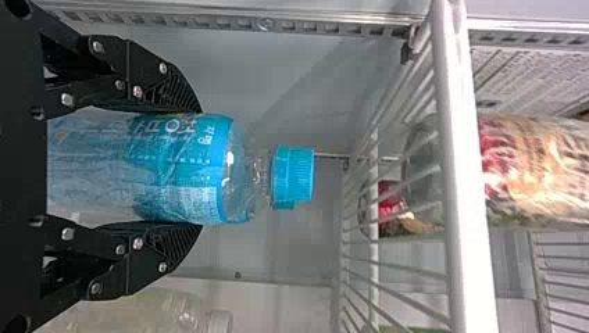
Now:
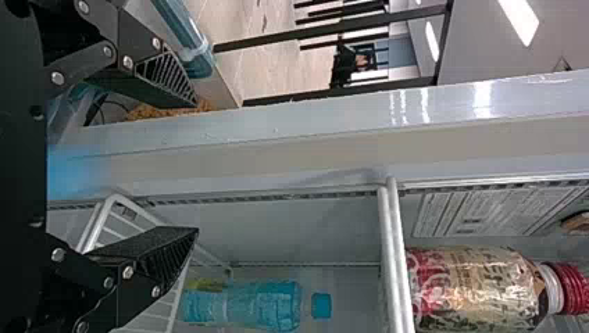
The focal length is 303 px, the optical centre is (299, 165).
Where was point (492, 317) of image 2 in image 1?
[559, 208]
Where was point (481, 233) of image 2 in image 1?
hidden
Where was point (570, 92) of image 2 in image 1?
out of view
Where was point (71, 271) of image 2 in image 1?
on the gripper
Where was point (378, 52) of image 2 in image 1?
out of view
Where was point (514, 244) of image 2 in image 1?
hidden
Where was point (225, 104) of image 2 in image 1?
out of view
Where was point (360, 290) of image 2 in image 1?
[319, 184]
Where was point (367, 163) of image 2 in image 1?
out of view
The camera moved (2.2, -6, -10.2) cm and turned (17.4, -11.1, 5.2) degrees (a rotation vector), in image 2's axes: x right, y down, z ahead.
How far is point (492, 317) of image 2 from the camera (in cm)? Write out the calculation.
In image 1: (559, 208)
Lens distortion: small
Corrected for the turn = (559, 208) rotated by (-17.4, 11.1, -5.2) degrees = (728, 296)
Parallax in x = 728 − 492 = 236 px
Pixels from centre = 728 − 299 = 429 px
Depth = (focal length × move right − pixels from centre × move ahead) / parallax = (303 × 2.2 − 429 × (-10.2)) / 236 = (666.6 − (-4375.8)) / 236 = 5042.4 / 236 = 21.4 cm
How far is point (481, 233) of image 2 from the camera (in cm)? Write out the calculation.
In image 1: hidden, so can't triangulate
Estimated depth ≈ 37.8 cm
